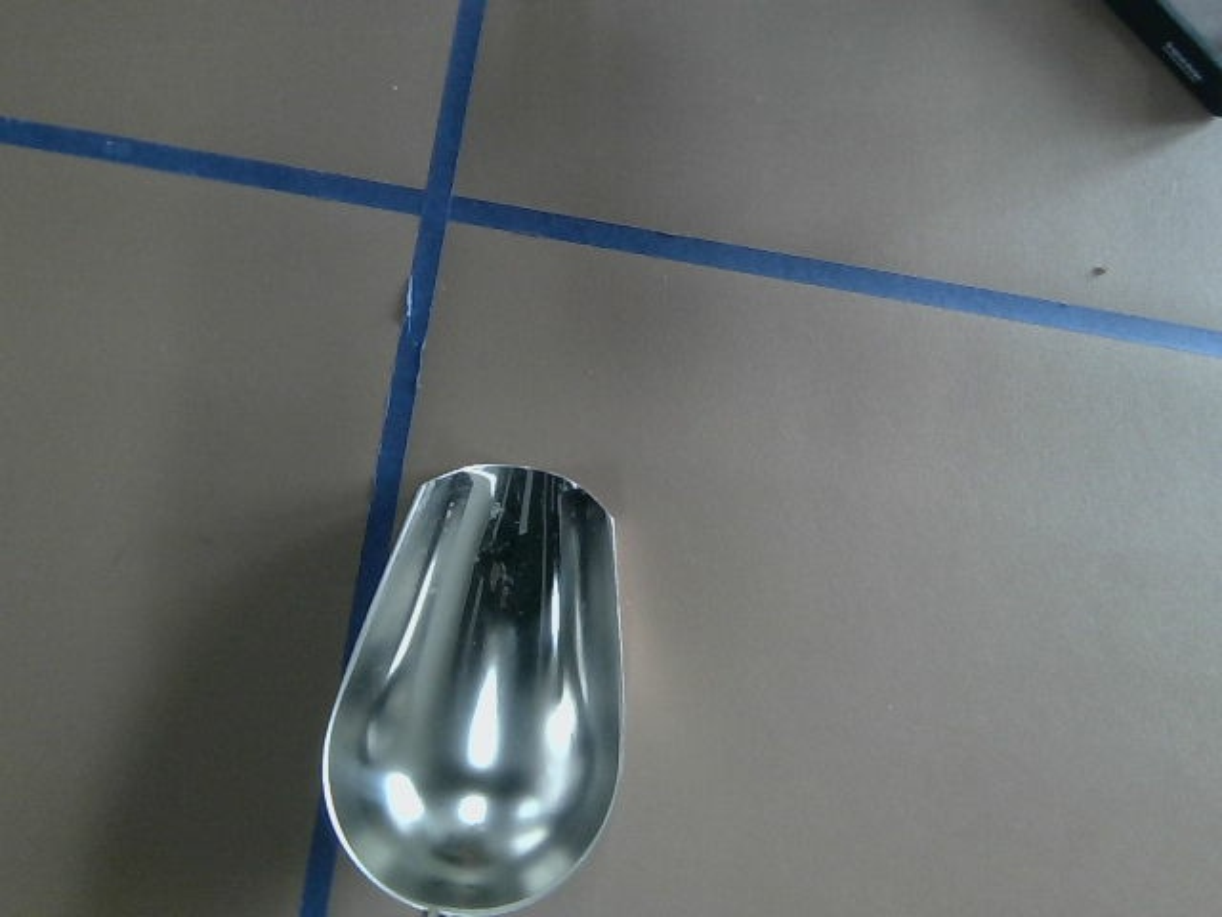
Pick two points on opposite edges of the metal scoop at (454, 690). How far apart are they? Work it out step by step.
Physical span ~ 9.6 cm
Opposite edges: (338, 690), (621, 690)
Span in pixels = 621 - 338 = 283 px
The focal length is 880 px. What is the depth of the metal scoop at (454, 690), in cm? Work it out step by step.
Distance = focal length * physical span / span in pixels = 880 * 9.6 / 283 = 29.9 cm
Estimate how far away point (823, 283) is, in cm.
34.4
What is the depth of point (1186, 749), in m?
0.346
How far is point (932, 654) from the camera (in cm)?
34.2
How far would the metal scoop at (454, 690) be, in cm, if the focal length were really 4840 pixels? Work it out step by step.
Distance = focal length * physical span / span in pixels = 4840 * 9.6 / 283 = 164.2 cm
